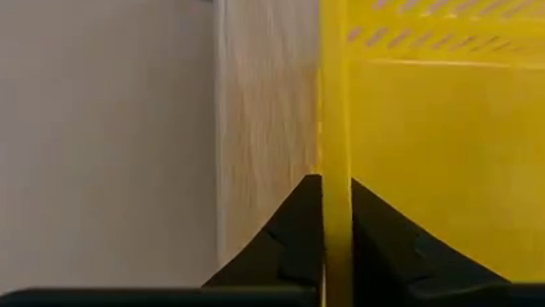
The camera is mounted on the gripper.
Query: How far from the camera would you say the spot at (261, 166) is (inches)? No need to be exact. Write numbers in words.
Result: five inches
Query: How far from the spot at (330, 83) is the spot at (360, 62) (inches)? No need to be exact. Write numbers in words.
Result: three inches
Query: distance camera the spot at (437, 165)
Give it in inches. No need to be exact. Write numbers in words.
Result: six inches
